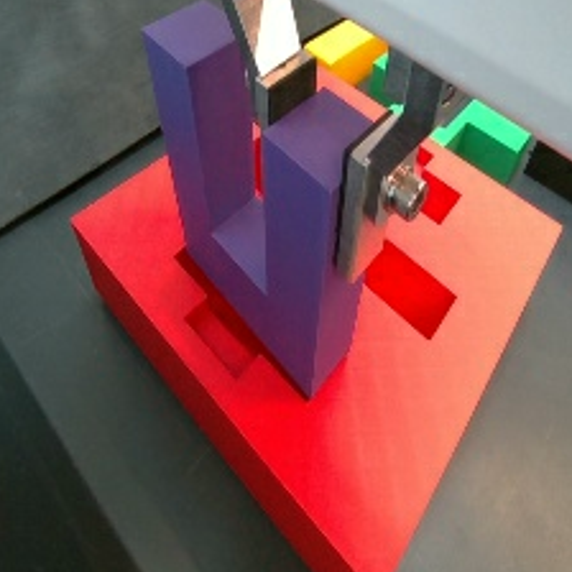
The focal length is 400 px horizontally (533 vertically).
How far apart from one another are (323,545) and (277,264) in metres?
0.093

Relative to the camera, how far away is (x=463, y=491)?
228mm

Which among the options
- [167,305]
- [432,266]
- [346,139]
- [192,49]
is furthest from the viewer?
[432,266]

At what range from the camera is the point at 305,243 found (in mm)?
145

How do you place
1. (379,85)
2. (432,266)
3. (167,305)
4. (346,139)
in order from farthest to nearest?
(379,85) → (432,266) → (167,305) → (346,139)

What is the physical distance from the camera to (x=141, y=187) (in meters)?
0.264

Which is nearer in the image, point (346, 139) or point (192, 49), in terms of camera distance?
point (346, 139)

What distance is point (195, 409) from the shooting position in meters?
0.227

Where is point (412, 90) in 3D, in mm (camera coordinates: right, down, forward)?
(34, -40, 108)

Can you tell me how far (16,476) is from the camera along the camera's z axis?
0.170 metres

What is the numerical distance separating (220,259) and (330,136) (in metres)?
0.096

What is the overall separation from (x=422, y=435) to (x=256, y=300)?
0.307 feet

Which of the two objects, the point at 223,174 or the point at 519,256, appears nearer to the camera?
the point at 223,174

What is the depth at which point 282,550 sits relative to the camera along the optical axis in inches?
8.19

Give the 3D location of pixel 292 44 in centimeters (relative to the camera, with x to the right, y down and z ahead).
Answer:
(0.2, -6.2, 13.9)

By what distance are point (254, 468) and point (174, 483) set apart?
2.29 inches

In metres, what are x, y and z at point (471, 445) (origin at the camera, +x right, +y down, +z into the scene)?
(0.115, 0.074, 0.242)

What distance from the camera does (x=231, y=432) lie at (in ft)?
0.639

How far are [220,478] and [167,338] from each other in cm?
6.9

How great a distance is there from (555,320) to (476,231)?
98mm

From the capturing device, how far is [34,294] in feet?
0.932

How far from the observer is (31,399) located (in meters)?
0.238

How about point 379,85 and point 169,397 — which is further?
point 379,85
